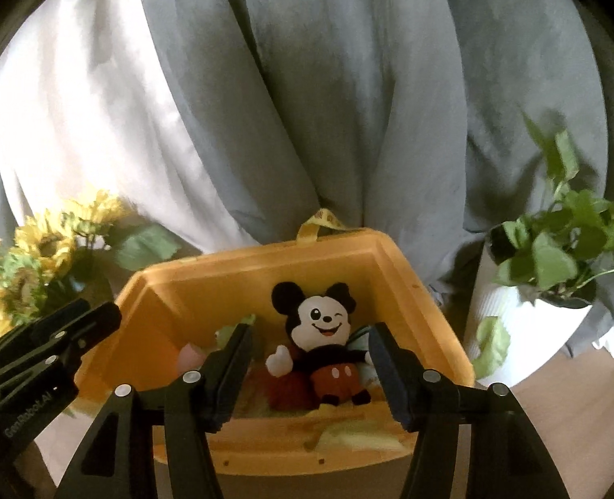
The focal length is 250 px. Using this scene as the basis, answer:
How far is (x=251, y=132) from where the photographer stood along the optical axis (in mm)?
213

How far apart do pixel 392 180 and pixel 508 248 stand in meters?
0.127

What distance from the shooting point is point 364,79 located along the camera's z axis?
0.211 meters

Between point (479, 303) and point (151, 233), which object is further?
point (151, 233)

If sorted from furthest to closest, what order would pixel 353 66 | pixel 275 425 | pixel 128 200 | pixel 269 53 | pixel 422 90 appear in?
pixel 128 200
pixel 353 66
pixel 269 53
pixel 422 90
pixel 275 425

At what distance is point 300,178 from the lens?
0.252 meters

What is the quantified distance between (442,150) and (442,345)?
0.162 m

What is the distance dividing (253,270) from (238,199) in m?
0.134

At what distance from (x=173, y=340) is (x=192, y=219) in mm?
159

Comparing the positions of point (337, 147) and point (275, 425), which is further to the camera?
point (337, 147)

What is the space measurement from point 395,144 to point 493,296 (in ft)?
0.507

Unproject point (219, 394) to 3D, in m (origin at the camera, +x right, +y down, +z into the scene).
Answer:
(-0.028, 0.046, 0.066)

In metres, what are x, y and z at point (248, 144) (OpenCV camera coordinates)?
(-0.056, -0.102, 0.223)

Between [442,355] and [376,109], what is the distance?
0.241 m

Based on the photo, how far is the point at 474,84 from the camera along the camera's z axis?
7.55 inches

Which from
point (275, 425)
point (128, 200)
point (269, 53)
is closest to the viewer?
point (275, 425)

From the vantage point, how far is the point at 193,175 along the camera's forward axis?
307mm

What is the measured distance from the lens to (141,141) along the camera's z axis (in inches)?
9.20

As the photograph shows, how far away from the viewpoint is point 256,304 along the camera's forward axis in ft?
0.882

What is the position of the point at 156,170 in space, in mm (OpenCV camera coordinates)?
(-184, -98, 254)

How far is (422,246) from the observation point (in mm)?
259

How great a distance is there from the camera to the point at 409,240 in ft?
0.843

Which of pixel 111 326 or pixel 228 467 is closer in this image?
pixel 111 326
